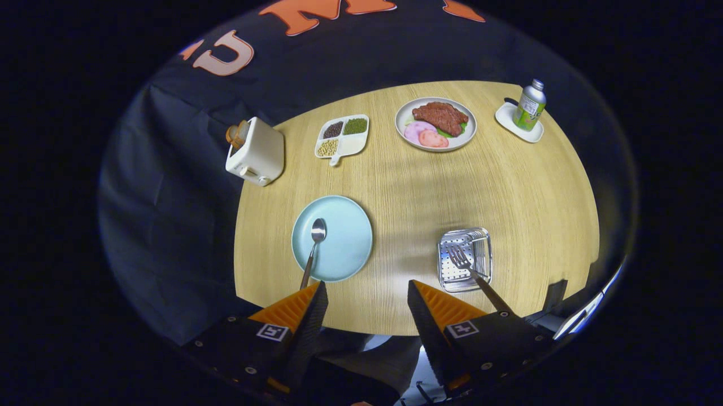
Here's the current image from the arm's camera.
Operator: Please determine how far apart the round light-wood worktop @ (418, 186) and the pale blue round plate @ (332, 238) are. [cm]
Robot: 23 centimeters.
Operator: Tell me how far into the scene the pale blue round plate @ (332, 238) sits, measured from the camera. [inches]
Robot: 16 inches.
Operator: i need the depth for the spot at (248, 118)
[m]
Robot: 0.73 meters.
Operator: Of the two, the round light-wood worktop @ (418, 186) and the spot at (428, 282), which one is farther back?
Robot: The round light-wood worktop @ (418, 186).
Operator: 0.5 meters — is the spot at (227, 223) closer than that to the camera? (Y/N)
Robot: N.
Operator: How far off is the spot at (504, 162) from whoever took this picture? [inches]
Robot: 12 inches.
